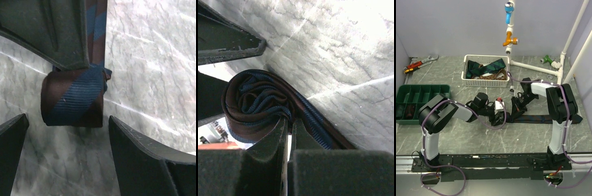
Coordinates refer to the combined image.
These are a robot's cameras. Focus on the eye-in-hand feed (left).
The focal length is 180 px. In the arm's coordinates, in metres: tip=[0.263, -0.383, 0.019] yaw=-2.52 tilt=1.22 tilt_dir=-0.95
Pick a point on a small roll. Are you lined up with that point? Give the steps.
Small roll: pixel (73, 100)
Spot straight below the gripper: (67, 119)
Error right in the image ≈ 0.005 m
Error up in the image ≈ 0.004 m
Image right, in the arm's axes = (cos(yaw), sin(yaw)) = (cos(-2.52), sin(-2.52)) = (-0.813, -0.582)
Image up, in the arm's axes = (-sin(yaw), cos(yaw)) = (0.582, -0.813)
Move = error right · image right + error up · image up = 0.005 · (-0.813, -0.582) + 0.004 · (0.582, -0.813) = (-0.002, -0.006) m
Target = tip + move = (0.263, -0.383) + (-0.002, -0.006) = (0.261, -0.389) m
Distance to move = √((-0.002)² + (-0.006)²) = 0.006 m
Lined up (within 0.02 m)? 0.006 < 0.02, so yes
